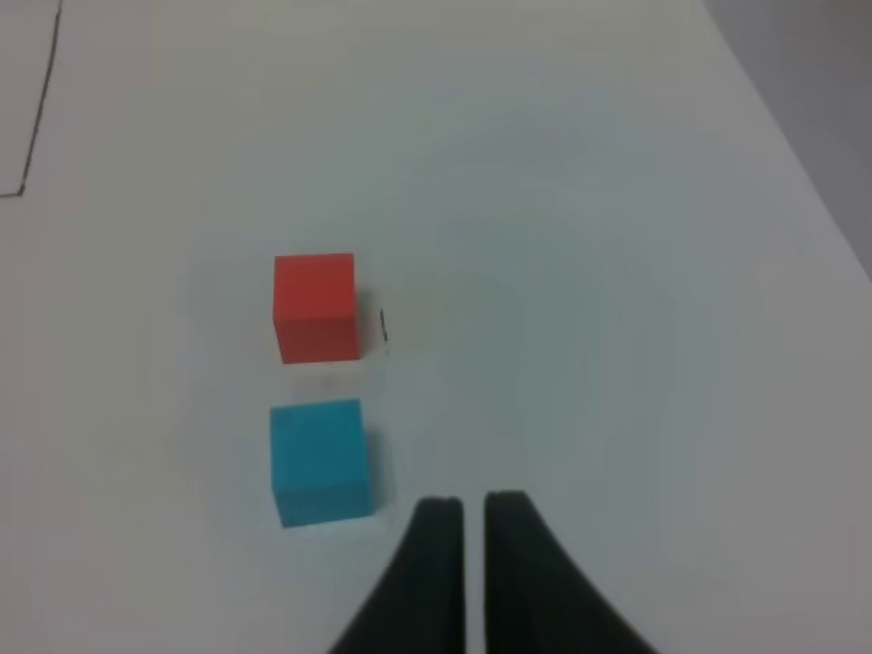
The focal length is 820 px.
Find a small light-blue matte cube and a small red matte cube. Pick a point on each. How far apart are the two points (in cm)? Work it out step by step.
Small light-blue matte cube: pixel (319, 450), depth ≈ 34.9 cm
Small red matte cube: pixel (314, 293), depth ≈ 39.6 cm
Difference in the image plane ≈ 6.9 cm
Depth difference = 39.6 − 34.9 = 4.7 cm
Distance = √(difference in the image plane² + depth difference²) = √(6.9² + 4.7²) = 8.3 cm
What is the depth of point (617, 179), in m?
0.506
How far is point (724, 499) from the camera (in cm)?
37.4
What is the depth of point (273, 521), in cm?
36.6
